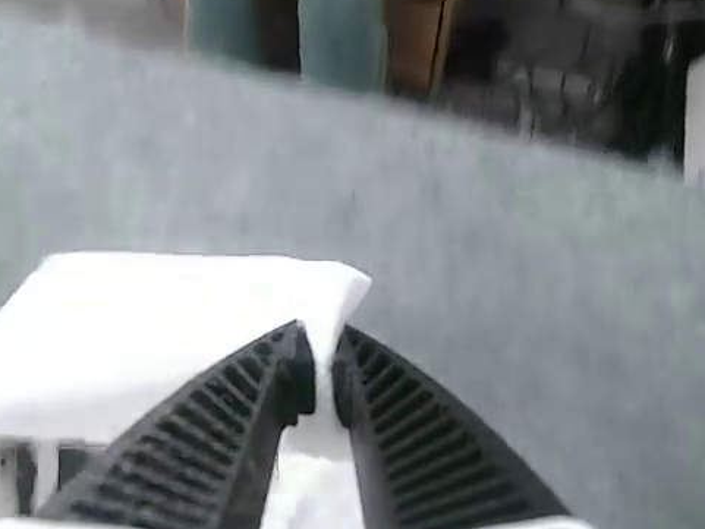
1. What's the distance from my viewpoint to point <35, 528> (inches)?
3.0 in
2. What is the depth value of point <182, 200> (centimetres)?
31.6 cm
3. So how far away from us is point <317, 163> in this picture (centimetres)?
32.4 cm
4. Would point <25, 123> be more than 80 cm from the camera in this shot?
no
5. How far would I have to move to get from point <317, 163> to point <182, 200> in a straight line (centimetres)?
6.7 cm
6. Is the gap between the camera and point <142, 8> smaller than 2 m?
yes
